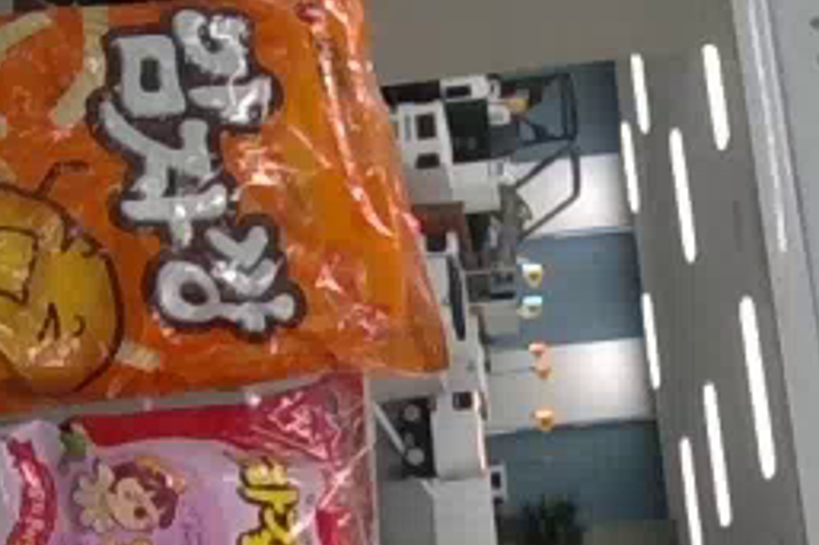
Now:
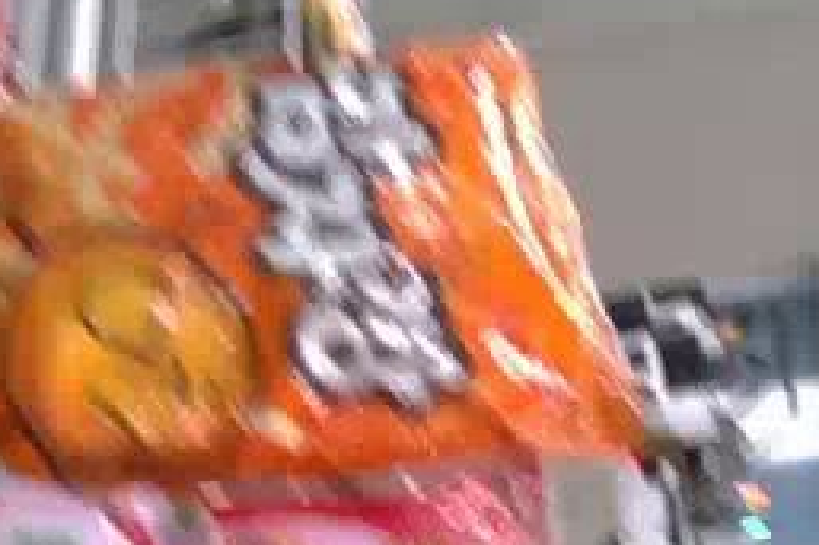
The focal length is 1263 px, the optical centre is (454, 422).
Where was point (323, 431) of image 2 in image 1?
[178, 361]
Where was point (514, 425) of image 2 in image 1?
[340, 353]
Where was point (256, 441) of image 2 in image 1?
[120, 369]
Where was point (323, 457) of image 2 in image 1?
[179, 381]
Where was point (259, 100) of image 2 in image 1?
[116, 55]
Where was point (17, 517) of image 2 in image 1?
out of view
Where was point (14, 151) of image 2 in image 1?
out of view
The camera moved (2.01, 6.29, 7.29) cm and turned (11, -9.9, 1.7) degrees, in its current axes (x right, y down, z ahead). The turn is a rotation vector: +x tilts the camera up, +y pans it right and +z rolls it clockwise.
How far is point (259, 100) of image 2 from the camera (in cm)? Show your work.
In image 1: (116, 55)
Lens distortion: small
Without the rotation = (116, 55) rotated by (-11, 9.9, -1.7) degrees = (343, 321)
Disparity in y = 321 − 100 = 221 px
Pixels from centre = 321 − 422 = -101 px
Depth = (focal length × move down − pixels from centre × move ahead) / disparity = (1263 × 6.29 − (-101) × 7.29) / 221 = (7944.27 − (-736.29)) / 221 = 8680.56 / 221 = 39.3 cm
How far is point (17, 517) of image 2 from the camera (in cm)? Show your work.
In image 1: out of view, so can't triangulate
Depth by eye ≈ 31.2 cm
